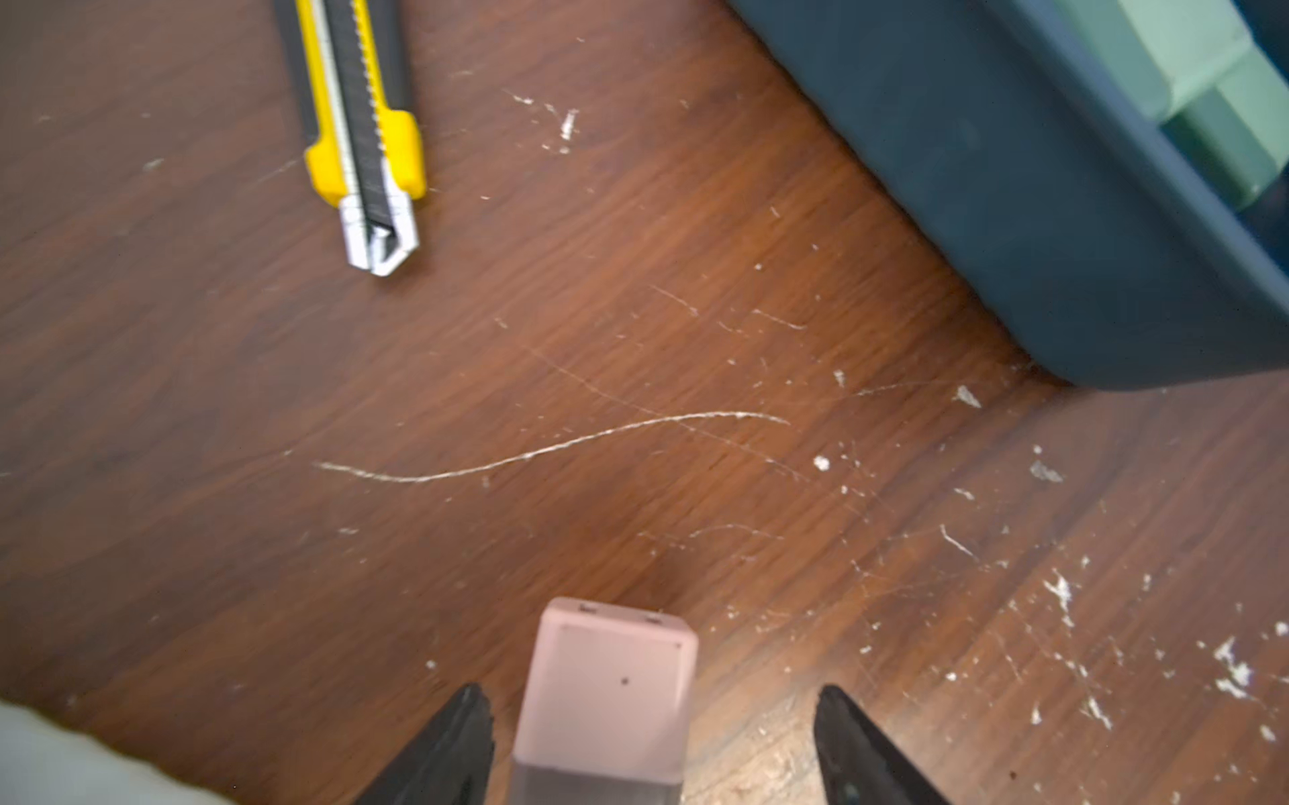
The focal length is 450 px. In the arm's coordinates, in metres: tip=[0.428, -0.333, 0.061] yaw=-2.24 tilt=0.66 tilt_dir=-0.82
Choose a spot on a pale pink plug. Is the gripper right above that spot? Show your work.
Pale pink plug: at (607, 704)
Going straight down, the gripper lands at: (640, 677)
Error right in the image ~ -0.008 m
Error up in the image ~ -0.005 m
Image right, in the arm's axes = (cos(yaw), sin(yaw)) = (cos(-2.24), sin(-2.24)) = (-0.620, -0.784)
Image up, in the arm's axes = (-sin(yaw), cos(yaw)) = (0.784, -0.620)
Move = error right * image right + error up * image up = -0.008 * (-0.620, -0.784) + (-0.005) * (0.784, -0.620) = (0.001, 0.009) m
Goal = tip + move = (0.428, -0.333) + (0.001, 0.009) = (0.429, -0.324) m
Distance to move = sqrt(0.001**2 + 0.009**2) = 0.009 m
Lined up (within 0.02 m)? 0.009 < 0.02, so yes
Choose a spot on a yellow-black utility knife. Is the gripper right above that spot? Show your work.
Yellow-black utility knife: at (362, 139)
Going straight down, the gripper lands at: (640, 677)
Error right in the image ~ -0.080 m
Error up in the image ~ 0.135 m
Image right, in the arm's axes = (cos(yaw), sin(yaw)) = (cos(-2.24), sin(-2.24)) = (-0.620, -0.784)
Image up, in the arm's axes = (-sin(yaw), cos(yaw)) = (0.784, -0.620)
Move = error right * image right + error up * image up = -0.080 * (-0.620, -0.784) + 0.135 * (0.784, -0.620) = (0.155, -0.021) m
Goal = tip + move = (0.428, -0.333) + (0.155, -0.021) = (0.583, -0.354) m
Distance to move = sqrt(0.155**2 + (-0.021)**2) = 0.156 m
Lined up (within 0.02 m)? 0.156 >= 0.02, so no
